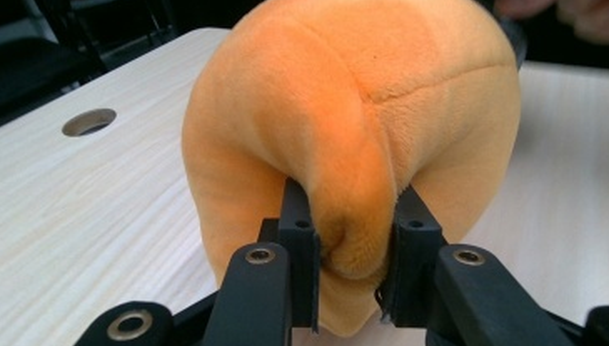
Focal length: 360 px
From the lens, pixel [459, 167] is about 0.107m away.
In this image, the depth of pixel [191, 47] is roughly 0.488m.
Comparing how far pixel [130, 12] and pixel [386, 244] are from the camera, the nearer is pixel [386, 244].
